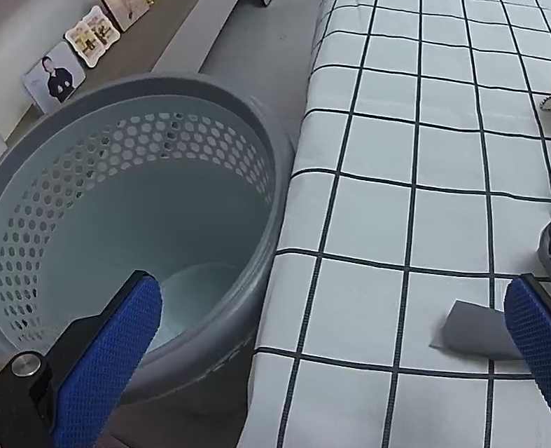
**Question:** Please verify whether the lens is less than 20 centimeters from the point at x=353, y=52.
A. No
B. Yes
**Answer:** A. No

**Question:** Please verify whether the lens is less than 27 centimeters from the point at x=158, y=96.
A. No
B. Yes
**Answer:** A. No

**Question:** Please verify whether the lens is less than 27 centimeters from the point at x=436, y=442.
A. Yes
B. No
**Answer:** A. Yes

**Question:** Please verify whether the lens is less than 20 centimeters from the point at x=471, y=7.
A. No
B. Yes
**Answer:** A. No

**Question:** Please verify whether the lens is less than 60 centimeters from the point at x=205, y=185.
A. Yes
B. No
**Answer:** A. Yes

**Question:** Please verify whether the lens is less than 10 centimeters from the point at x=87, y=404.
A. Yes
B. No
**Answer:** A. Yes

